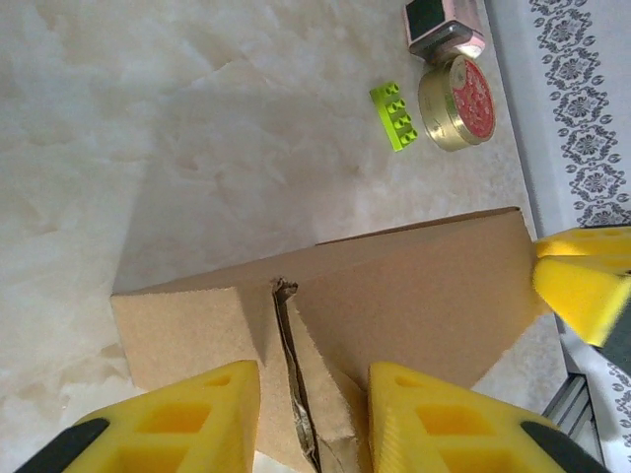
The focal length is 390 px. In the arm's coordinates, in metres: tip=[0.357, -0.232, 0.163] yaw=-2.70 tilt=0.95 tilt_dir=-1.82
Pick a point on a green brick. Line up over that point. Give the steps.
Green brick: at (393, 115)
Spot straight below the gripper: (307, 380)
Error right in the image: about 0.219 m
Error up in the image: about 0.213 m
Image right, in the arm's axes = (cos(yaw), sin(yaw)) = (cos(-2.70), sin(-2.70)) = (-0.904, -0.427)
Image up, in the arm's axes = (-sin(yaw), cos(yaw)) = (0.427, -0.904)
Move = error right * image right + error up * image up = 0.219 * (-0.904, -0.427) + 0.213 * (0.427, -0.904) = (-0.107, -0.286) m
New position = tip + move = (0.357, -0.232) + (-0.107, -0.286) = (0.250, -0.518) m
Distance to move = sqrt((-0.107)^2 + (-0.286)^2) = 0.305 m
Lined up before the move (within 0.02 m)? 0.305 >= 0.02, so no
